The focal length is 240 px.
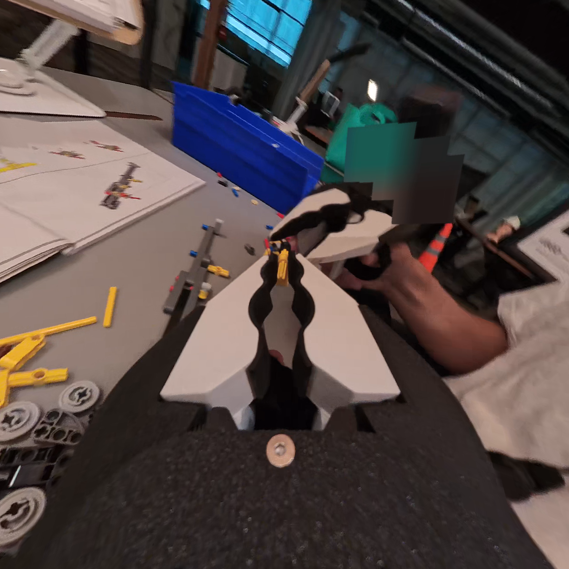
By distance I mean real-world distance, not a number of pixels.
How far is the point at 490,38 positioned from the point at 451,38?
71.0cm

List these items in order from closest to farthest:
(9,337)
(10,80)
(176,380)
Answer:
(176,380) → (9,337) → (10,80)

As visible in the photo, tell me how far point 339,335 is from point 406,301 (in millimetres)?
305

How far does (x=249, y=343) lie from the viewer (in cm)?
7.9

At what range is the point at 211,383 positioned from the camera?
0.067 metres

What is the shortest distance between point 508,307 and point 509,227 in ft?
11.065

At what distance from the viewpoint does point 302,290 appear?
10.5 centimetres

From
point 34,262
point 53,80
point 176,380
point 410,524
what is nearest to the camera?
point 410,524

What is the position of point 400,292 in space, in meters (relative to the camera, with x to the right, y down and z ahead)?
(0.165, 0.011, 0.339)

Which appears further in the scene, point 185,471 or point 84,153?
point 84,153

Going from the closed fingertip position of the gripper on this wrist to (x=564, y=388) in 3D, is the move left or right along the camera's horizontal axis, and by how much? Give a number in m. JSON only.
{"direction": "right", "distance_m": 0.242}

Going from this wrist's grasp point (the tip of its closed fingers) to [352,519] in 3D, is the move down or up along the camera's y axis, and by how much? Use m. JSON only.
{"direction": "down", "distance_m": 0.055}

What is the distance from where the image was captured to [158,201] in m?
0.318

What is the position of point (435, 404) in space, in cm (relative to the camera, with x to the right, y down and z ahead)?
(3.9, 3.1, 6.2)

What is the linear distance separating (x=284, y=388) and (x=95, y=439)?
6.51 inches

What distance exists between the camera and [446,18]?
377.8cm

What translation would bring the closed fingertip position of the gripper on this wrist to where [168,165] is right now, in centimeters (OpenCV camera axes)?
(-19.5, -18.6, 24.8)

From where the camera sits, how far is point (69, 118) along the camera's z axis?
36.7 cm

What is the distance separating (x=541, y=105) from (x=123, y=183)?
6.668 metres

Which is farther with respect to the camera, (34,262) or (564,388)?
(564,388)

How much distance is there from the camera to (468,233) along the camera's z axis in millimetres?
3670

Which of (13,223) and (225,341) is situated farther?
(13,223)

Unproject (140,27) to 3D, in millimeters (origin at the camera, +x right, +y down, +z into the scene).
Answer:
(-234, -419, 389)

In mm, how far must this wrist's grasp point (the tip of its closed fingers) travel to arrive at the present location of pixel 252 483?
120

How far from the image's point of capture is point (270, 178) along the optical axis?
45.7 centimetres

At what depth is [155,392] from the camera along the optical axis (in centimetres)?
6.5

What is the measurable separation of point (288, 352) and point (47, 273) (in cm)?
21.5
